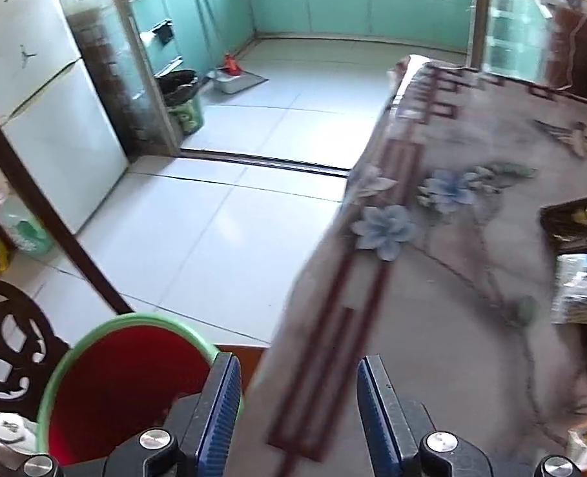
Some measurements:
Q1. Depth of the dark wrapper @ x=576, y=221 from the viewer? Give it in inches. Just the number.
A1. 12.5

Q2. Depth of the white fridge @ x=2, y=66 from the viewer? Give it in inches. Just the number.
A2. 38.9

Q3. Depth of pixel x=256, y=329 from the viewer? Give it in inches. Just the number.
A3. 44.5

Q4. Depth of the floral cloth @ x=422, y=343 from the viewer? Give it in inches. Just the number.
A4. 11.1

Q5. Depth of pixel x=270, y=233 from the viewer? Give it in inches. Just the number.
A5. 53.8

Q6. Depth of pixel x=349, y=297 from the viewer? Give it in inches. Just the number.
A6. 12.5

